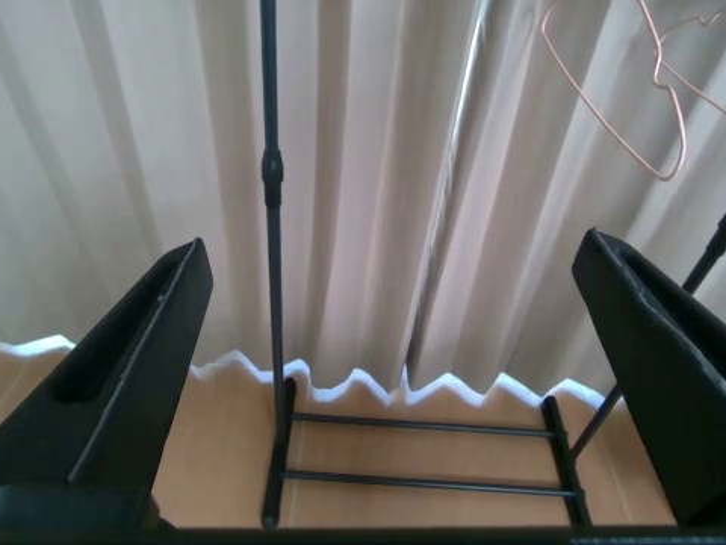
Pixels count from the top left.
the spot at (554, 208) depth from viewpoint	105 cm
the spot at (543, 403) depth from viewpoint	149 cm
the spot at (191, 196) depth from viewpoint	108 cm
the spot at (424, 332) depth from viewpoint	129 cm
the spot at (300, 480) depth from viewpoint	128 cm
